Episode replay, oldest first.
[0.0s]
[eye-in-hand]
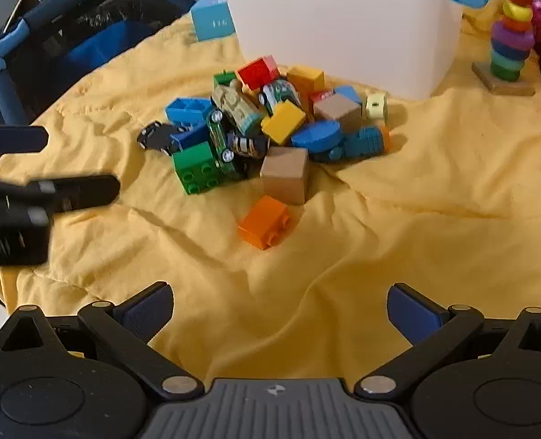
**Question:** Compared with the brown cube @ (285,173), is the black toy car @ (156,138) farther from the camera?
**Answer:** yes

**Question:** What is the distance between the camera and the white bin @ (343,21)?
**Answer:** 26.8 centimeters

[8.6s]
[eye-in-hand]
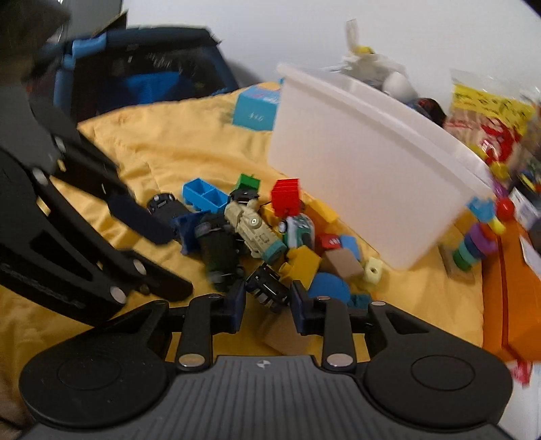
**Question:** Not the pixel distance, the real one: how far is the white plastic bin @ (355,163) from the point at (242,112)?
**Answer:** 24.9 centimeters

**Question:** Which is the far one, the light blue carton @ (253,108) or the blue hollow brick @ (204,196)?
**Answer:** the light blue carton

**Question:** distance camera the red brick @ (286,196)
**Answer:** 21.7 centimeters

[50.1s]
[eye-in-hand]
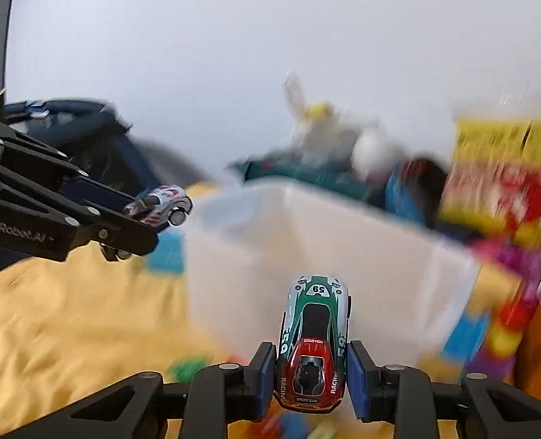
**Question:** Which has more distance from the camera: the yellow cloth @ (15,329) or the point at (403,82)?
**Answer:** the point at (403,82)

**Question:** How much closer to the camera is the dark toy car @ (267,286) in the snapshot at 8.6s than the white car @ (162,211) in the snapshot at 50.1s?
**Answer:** 7.7 centimeters

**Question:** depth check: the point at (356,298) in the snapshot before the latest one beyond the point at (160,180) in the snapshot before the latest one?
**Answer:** no

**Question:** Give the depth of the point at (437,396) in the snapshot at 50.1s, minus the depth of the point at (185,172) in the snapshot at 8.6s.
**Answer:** -20.8 centimeters

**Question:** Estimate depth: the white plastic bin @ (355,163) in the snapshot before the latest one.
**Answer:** 24.5 centimeters

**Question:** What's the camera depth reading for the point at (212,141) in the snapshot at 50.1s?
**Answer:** 105.9 centimeters

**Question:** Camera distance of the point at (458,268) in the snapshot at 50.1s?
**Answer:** 34.0 centimeters

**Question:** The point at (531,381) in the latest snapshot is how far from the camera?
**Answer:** 31.1 centimeters

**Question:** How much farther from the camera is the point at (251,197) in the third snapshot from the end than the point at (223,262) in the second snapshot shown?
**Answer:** 6.1 centimeters

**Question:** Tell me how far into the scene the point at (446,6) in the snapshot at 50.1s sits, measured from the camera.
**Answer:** 60.7 centimeters

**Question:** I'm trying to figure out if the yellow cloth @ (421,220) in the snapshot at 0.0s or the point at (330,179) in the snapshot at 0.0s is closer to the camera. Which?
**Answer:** the yellow cloth @ (421,220) in the snapshot at 0.0s

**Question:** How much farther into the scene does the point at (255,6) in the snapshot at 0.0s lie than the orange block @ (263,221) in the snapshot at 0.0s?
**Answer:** 9.3 centimeters

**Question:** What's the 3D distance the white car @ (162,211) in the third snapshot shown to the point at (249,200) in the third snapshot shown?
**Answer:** 22.6 centimeters

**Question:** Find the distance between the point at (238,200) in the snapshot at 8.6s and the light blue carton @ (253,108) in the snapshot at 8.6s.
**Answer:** 24.3 centimeters

